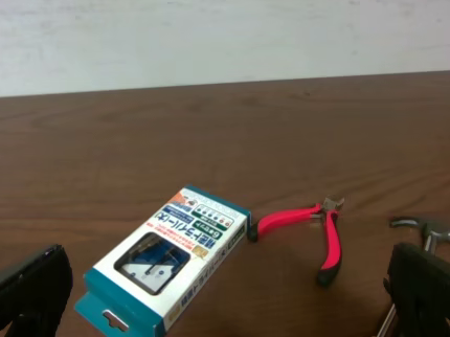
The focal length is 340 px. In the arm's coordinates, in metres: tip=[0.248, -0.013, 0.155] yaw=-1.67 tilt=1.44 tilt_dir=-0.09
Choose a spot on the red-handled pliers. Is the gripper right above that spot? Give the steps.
Red-handled pliers: at (327, 209)
Going straight down, the gripper lands: below the image
Error right in the image: about 0.093 m
Error up in the image: about 0.189 m
Image right, in the arm's axes = (cos(yaw), sin(yaw)) = (cos(-1.67), sin(-1.67)) = (-0.099, -0.995)
Image up, in the arm's axes = (-sin(yaw), cos(yaw)) = (0.995, -0.099)
Move = error right * image right + error up * image up = 0.093 * (-0.099, -0.995) + 0.189 * (0.995, -0.099) = (0.179, -0.111) m
Target = tip + move = (0.248, -0.013) + (0.179, -0.111) = (0.427, -0.124) m
Length of the move = sqrt(0.179^2 + (-0.111)^2) = 0.211 m
Lined up (within 0.02 m)? 0.211 >= 0.02, so no
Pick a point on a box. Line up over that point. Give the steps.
Box: at (145, 281)
Going straight down, the gripper lands: below the image
Error right in the image: about -0.069 m
Error up in the image: about 0.106 m
Image right, in the arm's axes = (cos(yaw), sin(yaw)) = (cos(-1.67), sin(-1.67)) = (-0.099, -0.995)
Image up, in the arm's axes = (-sin(yaw), cos(yaw)) = (0.995, -0.099)
Move = error right * image right + error up * image up = -0.069 * (-0.099, -0.995) + 0.106 * (0.995, -0.099) = (0.112, 0.058) m
Target = tip + move = (0.248, -0.013) + (0.112, 0.058) = (0.360, 0.045) m
Length of the move = sqrt(0.112^2 + 0.058^2) = 0.126 m
Lined up before moving (within 0.02 m)? 0.126 >= 0.02, so no
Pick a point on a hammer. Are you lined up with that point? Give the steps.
Hammer: at (436, 233)
Going straight down, the gripper lands: below the image
Error right in the image: about 0.183 m
Error up in the image: about 0.156 m
Image right, in the arm's axes = (cos(yaw), sin(yaw)) = (cos(-1.67), sin(-1.67)) = (-0.099, -0.995)
Image up, in the arm's axes = (-sin(yaw), cos(yaw)) = (0.995, -0.099)
Move = error right * image right + error up * image up = 0.183 * (-0.099, -0.995) + 0.156 * (0.995, -0.099) = (0.137, -0.198) m
Target = tip + move = (0.248, -0.013) + (0.137, -0.198) = (0.385, -0.211) m
Length of the move = sqrt(0.137^2 + (-0.198)^2) = 0.241 m
Lined up (within 0.02 m)? 0.241 >= 0.02, so no
